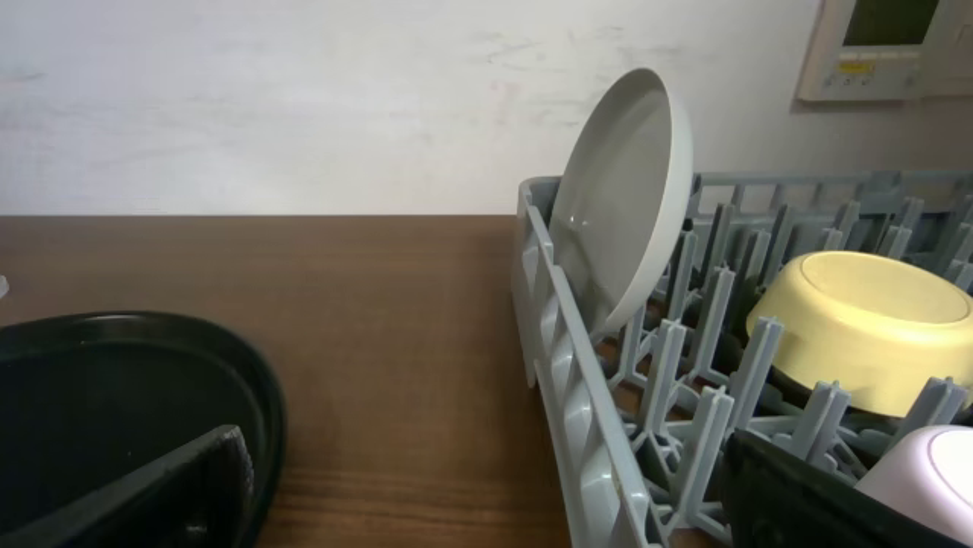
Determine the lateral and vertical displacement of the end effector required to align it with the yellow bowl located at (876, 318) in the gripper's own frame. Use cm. You'd move 20.5 cm to the right and 5.7 cm down.
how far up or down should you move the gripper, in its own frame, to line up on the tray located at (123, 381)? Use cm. For the arm to point straight at the tray located at (123, 381), its up/down shift in the tool frame is 15.0 cm down.
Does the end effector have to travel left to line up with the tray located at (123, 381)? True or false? true
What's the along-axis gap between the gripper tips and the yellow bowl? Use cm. 15.2 cm.
